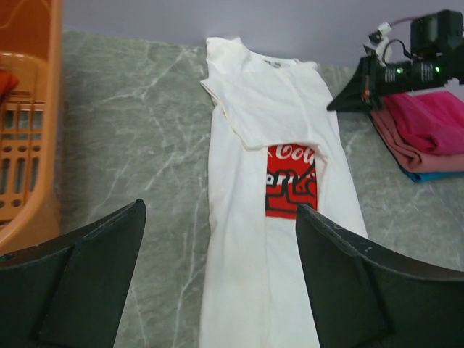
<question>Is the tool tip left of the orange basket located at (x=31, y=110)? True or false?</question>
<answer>false</answer>
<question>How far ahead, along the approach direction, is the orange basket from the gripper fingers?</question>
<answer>Along the gripper's pointing direction, the orange basket lies ahead of the fingertips by 235 millimetres.</answer>
